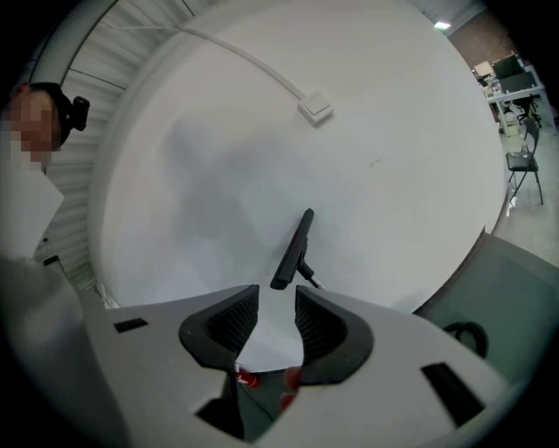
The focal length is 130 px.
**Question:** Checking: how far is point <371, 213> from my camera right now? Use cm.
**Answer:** 43.6

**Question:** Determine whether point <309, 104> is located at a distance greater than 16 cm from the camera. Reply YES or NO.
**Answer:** YES

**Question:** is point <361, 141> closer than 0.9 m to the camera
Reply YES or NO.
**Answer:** YES

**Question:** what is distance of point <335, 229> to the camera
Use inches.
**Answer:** 18.2

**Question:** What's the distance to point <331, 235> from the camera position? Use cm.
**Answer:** 46.9

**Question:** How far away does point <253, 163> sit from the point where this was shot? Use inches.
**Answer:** 16.8

